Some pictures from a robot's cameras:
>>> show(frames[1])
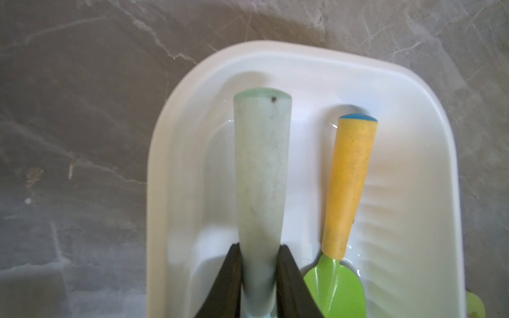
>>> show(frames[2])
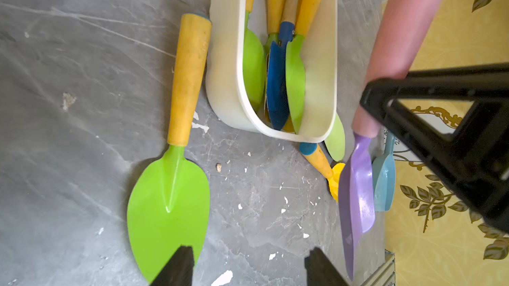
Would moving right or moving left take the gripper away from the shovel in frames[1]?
left

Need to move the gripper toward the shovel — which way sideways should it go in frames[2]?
left

